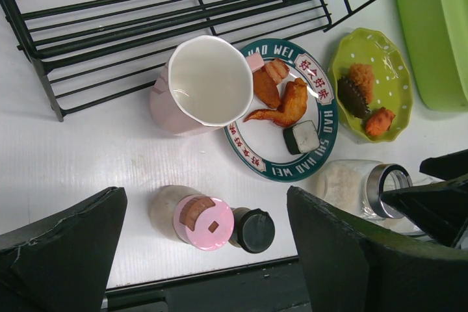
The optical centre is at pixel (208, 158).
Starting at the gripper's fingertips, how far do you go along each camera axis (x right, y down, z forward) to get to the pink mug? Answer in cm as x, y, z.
(-0.4, -9.5, 16.4)
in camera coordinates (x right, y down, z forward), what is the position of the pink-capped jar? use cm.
(-1.4, 4.9, 24.2)
